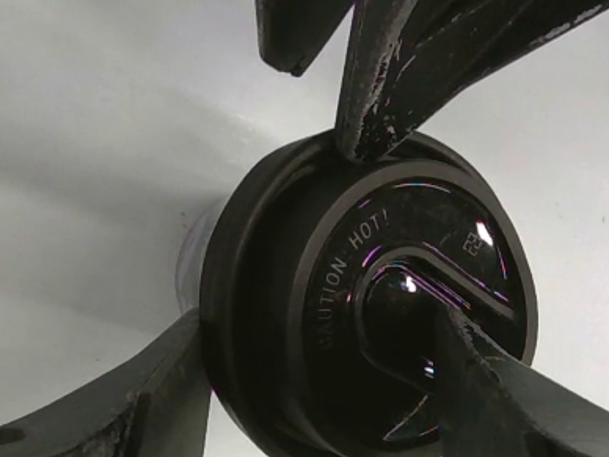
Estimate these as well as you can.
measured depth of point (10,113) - 8.0 in
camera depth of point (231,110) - 9.2 in
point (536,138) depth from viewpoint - 11.6 in
